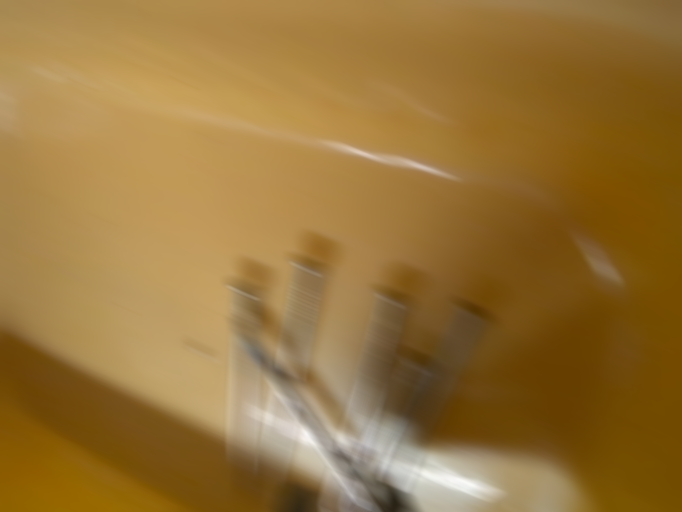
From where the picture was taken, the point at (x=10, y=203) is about 14.4 centimetres away.
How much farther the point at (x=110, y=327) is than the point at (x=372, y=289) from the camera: 3.8 centimetres.
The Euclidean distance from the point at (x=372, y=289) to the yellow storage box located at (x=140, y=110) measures 8.2 centimetres.
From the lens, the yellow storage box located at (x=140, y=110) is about 11.7 centimetres away.
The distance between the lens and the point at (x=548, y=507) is 9.6 centimetres.
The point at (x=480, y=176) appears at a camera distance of 8.7 centimetres.
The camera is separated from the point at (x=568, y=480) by 9.3 centimetres.
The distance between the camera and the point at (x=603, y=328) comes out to 8.4 centimetres.
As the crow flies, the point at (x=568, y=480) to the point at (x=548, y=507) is 1.0 centimetres.
